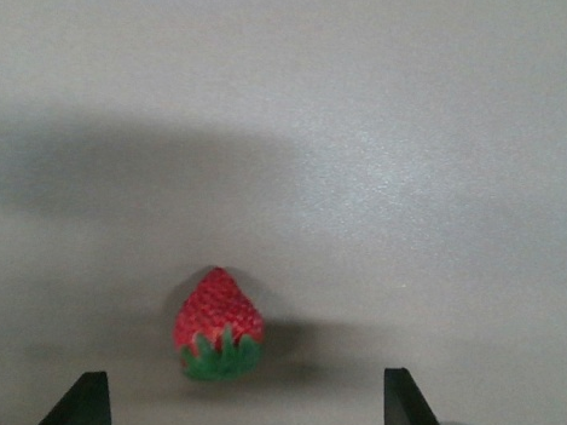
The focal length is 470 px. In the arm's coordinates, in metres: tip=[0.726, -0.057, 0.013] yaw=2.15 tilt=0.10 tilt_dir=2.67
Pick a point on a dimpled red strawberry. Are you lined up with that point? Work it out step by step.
Dimpled red strawberry: at (220, 328)
Going straight down, the gripper lands at: (247, 380)
Offset right in the image ~ -0.008 m
Offset up in the image ~ 0.020 m
Image right, in the arm's axes = (cos(yaw), sin(yaw)) = (cos(2.15), sin(2.15)) = (-0.547, 0.837)
Image up, in the arm's axes = (-sin(yaw), cos(yaw)) = (-0.837, -0.547)
Move = offset right * image right + offset up * image up = -0.008 * (-0.547, 0.837) + 0.020 * (-0.837, -0.547) = (-0.012, -0.018) m
New position = tip + move = (0.726, -0.057) + (-0.012, -0.018) = (0.714, -0.075) m
Length of the move = sqrt((-0.012)**2 + (-0.018)**2) = 0.022 m
Lined up (within 0.02 m)? 0.022 >= 0.02, so no
